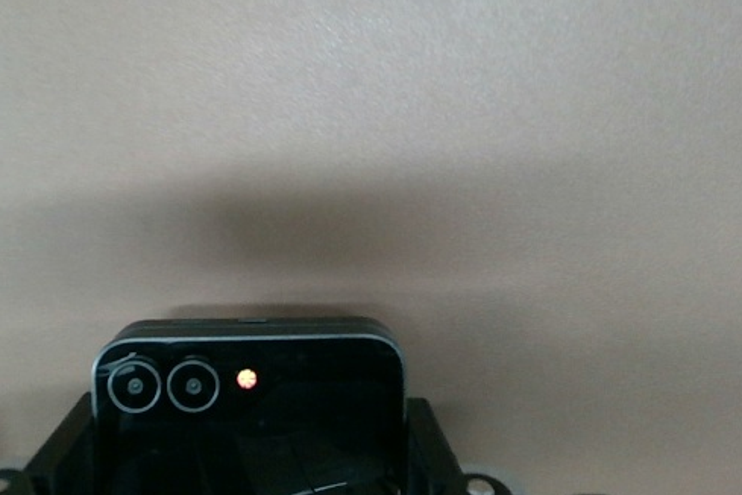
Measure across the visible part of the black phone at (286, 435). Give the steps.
Physical size ≈ 6.9 cm
Opposite edges: (97, 435), (404, 435)
Apparent size = 404 - 97 = 307 px
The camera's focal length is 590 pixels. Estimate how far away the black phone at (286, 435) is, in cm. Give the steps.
Distance = focal length × physical size / apparent size = 590 × 6.9 / 307 = 13.3 cm
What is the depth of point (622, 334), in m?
0.166
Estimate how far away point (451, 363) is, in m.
0.171
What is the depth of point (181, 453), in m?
0.132
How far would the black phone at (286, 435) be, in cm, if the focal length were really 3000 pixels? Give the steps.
Distance = focal length × physical size / apparent size = 3000 × 6.9 / 307 = 67.4 cm
